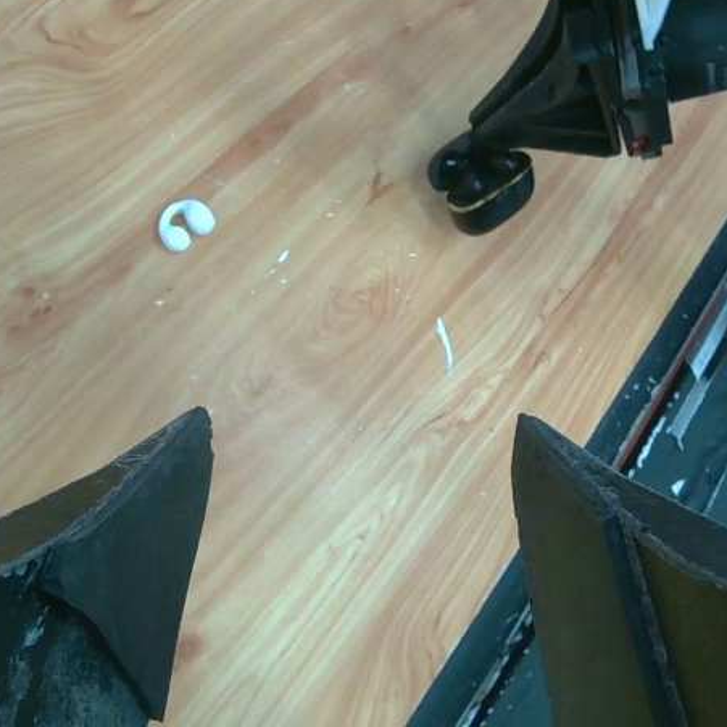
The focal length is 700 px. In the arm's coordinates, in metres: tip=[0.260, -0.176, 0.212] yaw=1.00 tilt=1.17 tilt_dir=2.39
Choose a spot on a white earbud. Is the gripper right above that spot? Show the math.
White earbud: pixel (191, 207)
Going straight down, the gripper lands at: (197, 477)
Error right in the image ≈ -0.014 m
Error up in the image ≈ 0.130 m
Image right, in the arm's axes = (cos(yaw), sin(yaw)) = (cos(1.00), sin(1.00)) = (0.540, 0.841)
Image up, in the arm's axes = (-sin(yaw), cos(yaw)) = (-0.841, 0.540)
Move = error right × image right + error up × image up = -0.014 × (0.540, 0.841) + 0.130 × (-0.841, 0.540) = (-0.117, 0.058) m
Target = tip + move = (0.260, -0.176) + (-0.117, 0.058) = (0.143, -0.118) m
Distance to move = √((-0.117)² + 0.058²) = 0.131 m
Lined up (within 0.02 m)? 0.131 ≥ 0.02, so no
